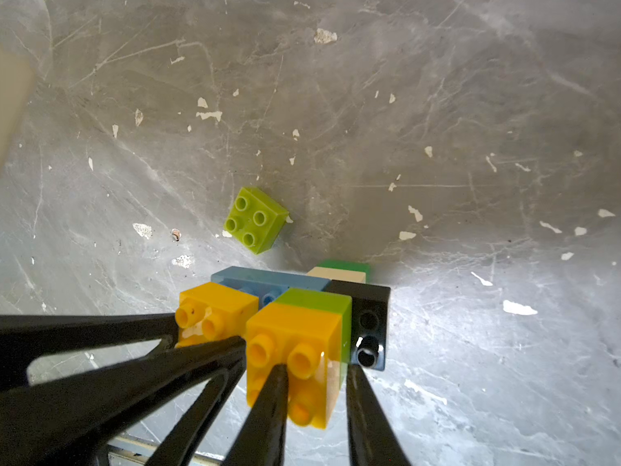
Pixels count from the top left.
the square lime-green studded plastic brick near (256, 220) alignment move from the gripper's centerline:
39 mm to the left, 9 mm up
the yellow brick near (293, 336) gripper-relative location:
7 mm to the left, 16 mm up, 3 mm forward
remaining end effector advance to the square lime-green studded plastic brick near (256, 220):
97 mm
